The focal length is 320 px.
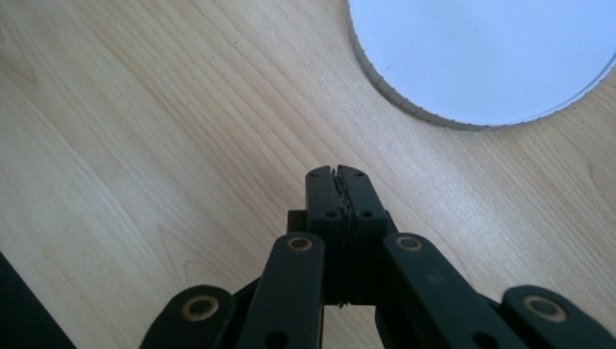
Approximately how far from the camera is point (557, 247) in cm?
19.4

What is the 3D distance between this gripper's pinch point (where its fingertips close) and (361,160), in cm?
9.7

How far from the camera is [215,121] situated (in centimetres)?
21.3

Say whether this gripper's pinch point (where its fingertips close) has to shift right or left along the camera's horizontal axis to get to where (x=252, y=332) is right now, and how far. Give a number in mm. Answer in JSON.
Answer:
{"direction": "left", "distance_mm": 17}

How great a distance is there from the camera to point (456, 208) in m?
0.20

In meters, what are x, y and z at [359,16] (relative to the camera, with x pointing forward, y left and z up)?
(0.195, -0.032, 0.097)

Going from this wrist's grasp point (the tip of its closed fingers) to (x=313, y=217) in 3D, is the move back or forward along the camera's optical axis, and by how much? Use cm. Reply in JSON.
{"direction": "back", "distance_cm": 3.1}

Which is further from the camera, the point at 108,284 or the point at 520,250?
the point at 108,284

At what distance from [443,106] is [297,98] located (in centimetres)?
9.1

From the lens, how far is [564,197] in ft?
0.64

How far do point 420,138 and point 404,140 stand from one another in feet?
0.03

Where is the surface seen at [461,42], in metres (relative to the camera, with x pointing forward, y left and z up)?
(0.190, -0.093, 0.079)

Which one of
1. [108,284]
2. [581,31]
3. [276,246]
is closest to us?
[276,246]

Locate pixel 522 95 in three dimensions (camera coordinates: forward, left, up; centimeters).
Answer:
(18.6, -12.8, 4.7)

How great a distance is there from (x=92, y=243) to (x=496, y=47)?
29.2cm

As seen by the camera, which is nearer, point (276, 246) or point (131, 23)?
point (276, 246)

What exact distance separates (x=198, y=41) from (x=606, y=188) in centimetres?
27.7

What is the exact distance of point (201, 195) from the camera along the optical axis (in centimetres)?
21.2

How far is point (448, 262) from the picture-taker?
0.07 m

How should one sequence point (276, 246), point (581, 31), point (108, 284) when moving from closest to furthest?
point (276, 246) < point (581, 31) < point (108, 284)

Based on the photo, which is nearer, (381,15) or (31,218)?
(381,15)

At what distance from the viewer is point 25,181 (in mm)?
223

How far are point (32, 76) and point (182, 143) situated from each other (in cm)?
12.2

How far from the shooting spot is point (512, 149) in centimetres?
19.7

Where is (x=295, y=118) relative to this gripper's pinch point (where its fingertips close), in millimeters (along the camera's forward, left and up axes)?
(96, 17, 43)

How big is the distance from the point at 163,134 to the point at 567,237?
268mm

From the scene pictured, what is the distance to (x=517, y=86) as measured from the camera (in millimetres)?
187
